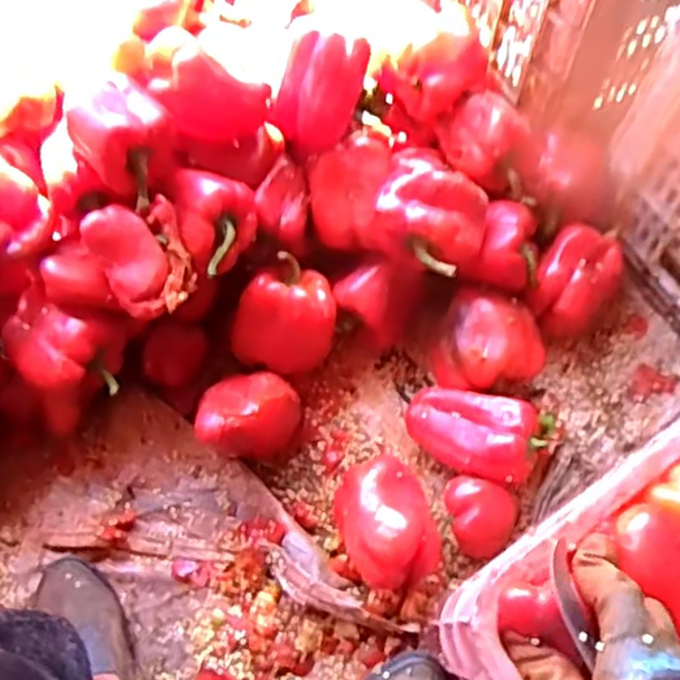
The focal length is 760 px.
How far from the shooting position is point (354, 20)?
0.801 metres

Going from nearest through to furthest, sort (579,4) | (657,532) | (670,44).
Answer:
1. (657,532)
2. (670,44)
3. (579,4)

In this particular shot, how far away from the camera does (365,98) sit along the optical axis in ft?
2.645

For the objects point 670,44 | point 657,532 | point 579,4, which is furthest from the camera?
point 579,4

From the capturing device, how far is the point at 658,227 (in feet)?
2.678

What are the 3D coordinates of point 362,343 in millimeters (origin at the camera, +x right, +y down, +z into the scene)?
(24, 3, 853)

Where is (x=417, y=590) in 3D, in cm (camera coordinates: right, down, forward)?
(7.3, 24.1, 75.3)

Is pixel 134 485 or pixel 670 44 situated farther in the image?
pixel 134 485

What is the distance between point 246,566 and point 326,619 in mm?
92

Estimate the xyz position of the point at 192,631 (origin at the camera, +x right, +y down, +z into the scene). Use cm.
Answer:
(-14.6, 28.5, 75.1)

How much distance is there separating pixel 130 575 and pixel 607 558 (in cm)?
49.0

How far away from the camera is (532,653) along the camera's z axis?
465 millimetres

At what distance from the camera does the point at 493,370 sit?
0.753 metres

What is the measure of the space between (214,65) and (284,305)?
0.236 meters

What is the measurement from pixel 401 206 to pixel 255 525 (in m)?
0.347

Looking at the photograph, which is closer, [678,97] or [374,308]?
[678,97]

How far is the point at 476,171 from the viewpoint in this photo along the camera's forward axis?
0.785 m

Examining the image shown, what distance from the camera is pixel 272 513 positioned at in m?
0.765

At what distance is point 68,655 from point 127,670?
124mm

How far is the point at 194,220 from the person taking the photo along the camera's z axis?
0.692 m

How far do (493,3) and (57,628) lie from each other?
2.550ft

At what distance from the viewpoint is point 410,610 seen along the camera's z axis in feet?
2.425

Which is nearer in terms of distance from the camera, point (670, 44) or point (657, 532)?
point (657, 532)
